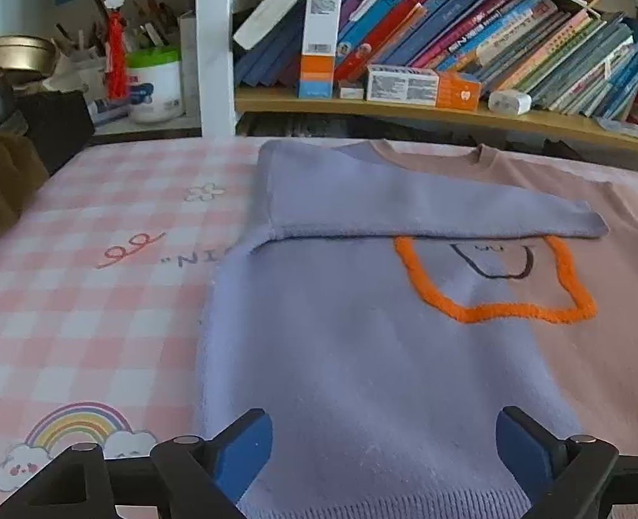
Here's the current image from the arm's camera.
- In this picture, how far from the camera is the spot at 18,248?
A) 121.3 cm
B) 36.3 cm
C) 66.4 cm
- B
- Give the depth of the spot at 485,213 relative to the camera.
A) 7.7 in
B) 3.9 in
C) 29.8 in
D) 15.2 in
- D
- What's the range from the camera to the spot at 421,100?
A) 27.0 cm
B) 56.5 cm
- B
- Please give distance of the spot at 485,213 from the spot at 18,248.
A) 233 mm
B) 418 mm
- B
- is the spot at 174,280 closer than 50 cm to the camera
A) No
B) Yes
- B
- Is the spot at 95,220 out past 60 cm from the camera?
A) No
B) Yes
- A
